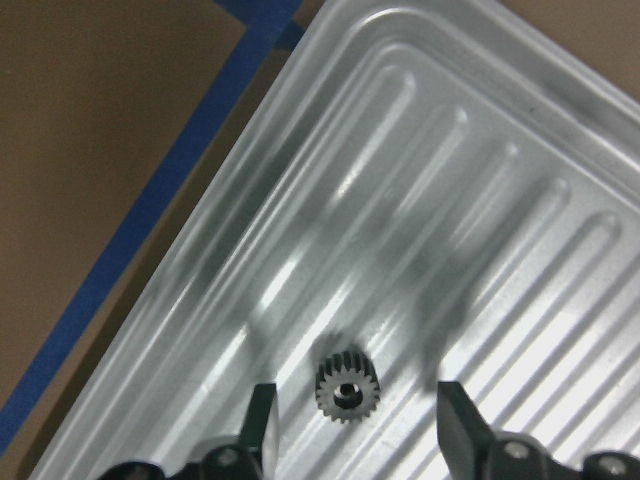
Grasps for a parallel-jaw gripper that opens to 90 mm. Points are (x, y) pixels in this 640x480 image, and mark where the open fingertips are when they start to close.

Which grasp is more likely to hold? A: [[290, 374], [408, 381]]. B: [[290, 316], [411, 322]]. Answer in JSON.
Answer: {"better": "A", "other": "misses"}

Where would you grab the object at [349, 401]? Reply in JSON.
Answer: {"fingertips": [[286, 375], [412, 388]]}

